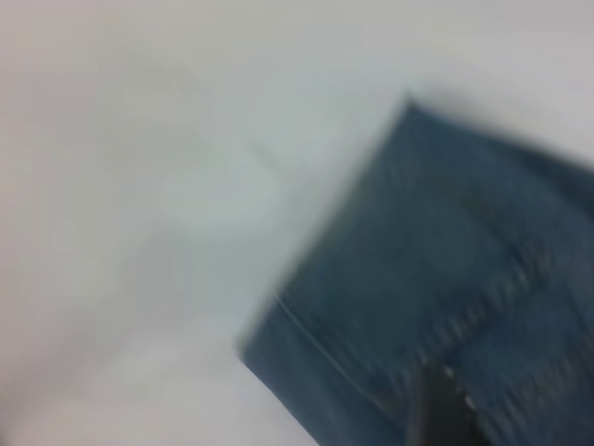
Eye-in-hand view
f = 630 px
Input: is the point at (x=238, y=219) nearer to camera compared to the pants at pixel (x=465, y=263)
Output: no
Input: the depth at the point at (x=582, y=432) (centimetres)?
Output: 33.5 centimetres
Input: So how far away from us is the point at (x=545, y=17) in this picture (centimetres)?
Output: 39.9 centimetres
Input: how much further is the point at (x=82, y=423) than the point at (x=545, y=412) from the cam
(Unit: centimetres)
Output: 14.3 centimetres
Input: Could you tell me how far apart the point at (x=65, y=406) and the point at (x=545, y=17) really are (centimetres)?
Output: 44.4 centimetres
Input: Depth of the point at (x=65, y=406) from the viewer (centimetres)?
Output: 50.0 centimetres
